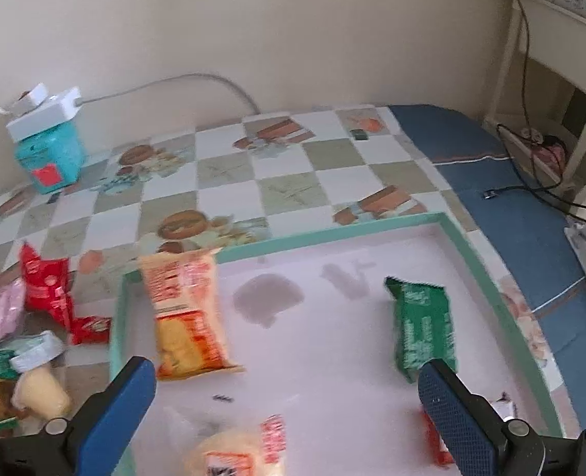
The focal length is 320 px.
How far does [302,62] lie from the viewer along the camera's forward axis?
0.414 meters

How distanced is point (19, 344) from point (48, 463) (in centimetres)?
19.7

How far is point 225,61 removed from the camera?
0.385m

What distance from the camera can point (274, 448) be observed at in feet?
0.466

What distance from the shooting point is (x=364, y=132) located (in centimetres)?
41.9

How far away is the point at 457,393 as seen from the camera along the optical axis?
0.073 metres

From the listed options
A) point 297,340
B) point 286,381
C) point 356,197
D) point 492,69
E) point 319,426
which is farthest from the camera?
point 492,69

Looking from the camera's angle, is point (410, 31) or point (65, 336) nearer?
point (65, 336)

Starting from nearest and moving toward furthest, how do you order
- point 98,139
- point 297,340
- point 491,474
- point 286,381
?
1. point 491,474
2. point 286,381
3. point 297,340
4. point 98,139

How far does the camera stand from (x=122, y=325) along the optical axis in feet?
0.695

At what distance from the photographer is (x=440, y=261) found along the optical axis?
0.272 metres

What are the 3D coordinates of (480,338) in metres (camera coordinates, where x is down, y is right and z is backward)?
(0.080, 0.156, -0.220)

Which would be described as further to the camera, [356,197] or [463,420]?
[356,197]

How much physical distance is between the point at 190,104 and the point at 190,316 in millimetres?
342

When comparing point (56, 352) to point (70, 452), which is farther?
point (56, 352)

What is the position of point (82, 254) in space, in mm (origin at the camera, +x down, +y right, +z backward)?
(13, -222, -281)

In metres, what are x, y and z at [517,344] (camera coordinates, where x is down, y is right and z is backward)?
(0.080, 0.180, -0.196)

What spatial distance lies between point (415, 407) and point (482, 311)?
0.107m

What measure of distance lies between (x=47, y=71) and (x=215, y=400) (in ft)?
1.513

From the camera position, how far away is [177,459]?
162mm

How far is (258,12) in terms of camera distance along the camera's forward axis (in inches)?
13.56

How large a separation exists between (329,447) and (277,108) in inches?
17.51

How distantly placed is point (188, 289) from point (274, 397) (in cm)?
9.4
